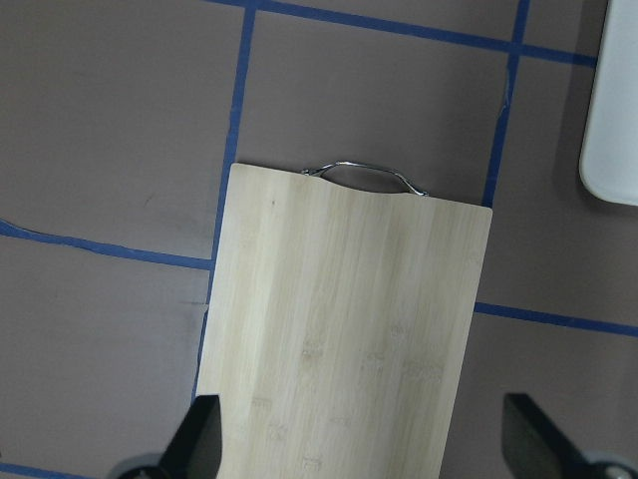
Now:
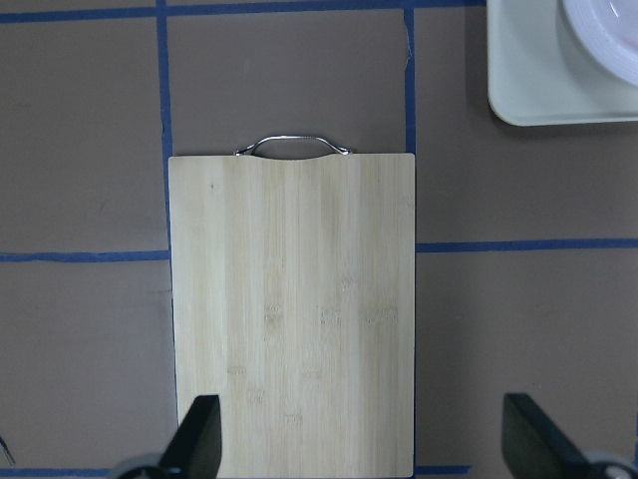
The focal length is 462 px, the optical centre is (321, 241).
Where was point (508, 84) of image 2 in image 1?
[602, 155]
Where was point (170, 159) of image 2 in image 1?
[234, 165]
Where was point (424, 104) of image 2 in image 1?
[511, 158]
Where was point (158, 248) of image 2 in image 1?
[199, 256]
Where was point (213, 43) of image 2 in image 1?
[302, 51]
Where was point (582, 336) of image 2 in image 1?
[624, 427]
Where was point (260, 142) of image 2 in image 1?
[332, 165]
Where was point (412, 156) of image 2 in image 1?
[490, 211]
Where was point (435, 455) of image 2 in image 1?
out of view
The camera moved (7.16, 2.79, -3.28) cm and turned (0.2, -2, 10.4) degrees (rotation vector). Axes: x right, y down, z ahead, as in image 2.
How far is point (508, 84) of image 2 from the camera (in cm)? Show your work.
In image 1: (602, 155)
Lens distortion: small
With the camera's turn undone = (602, 155) rotated by (-0.2, 2, -10.4) degrees = (604, 103)
Shift in x = 604 - 508 = 96 px
Pixels from centre = 604 - 321 = 283 px
Depth = (focal length * move right - pixels from centre * move ahead) / shift = (462 * 7.16 - 283 * (-3.28)) / 96 = (3307.92 - (-928.24)) / 96 = 4236.16 / 96 = 44.1 cm
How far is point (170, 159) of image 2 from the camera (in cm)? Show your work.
In image 1: (234, 165)
Lens distortion: small
With the camera's turn undone = (234, 165) rotated by (-0.2, 2, -10.4) degrees = (239, 183)
Shift in x = 239 - 170 = 69 px
Pixels from centre = 239 - 321 = -82 px
Depth = (focal length * move right - pixels from centre * move ahead) / shift = (462 * 7.16 - (-82) * (-3.28)) / 69 = (3307.92 - 268.96) / 69 = 3038.96 / 69 = 44.0 cm
